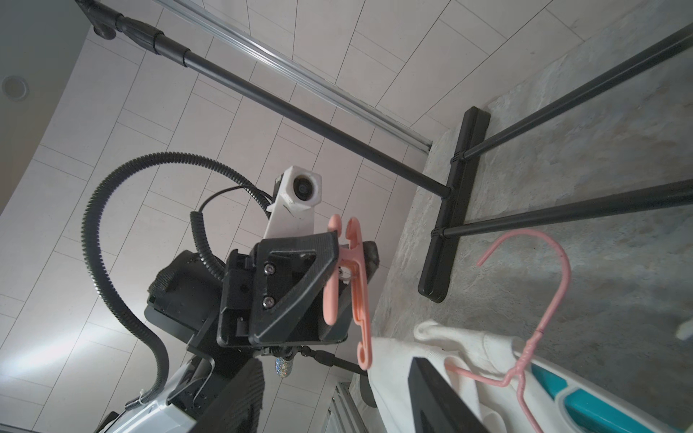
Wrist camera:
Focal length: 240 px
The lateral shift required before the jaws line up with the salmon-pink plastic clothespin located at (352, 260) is 9 mm to the right.
